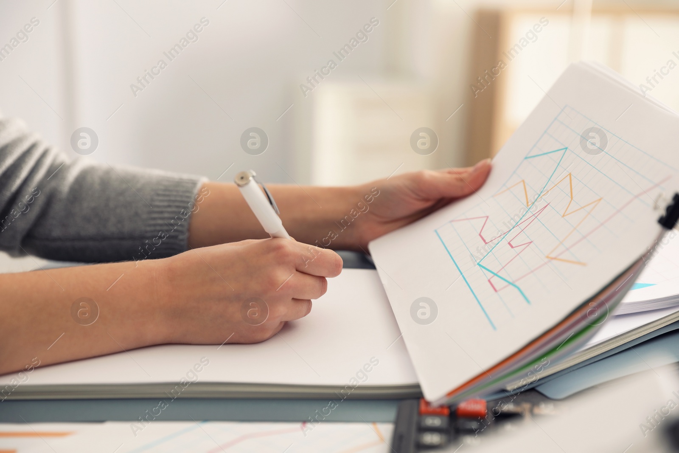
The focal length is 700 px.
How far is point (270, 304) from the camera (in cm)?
54.2
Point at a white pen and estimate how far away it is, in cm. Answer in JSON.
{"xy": [261, 203], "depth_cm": 52.3}
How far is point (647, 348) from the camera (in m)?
0.512
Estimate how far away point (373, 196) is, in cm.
75.9
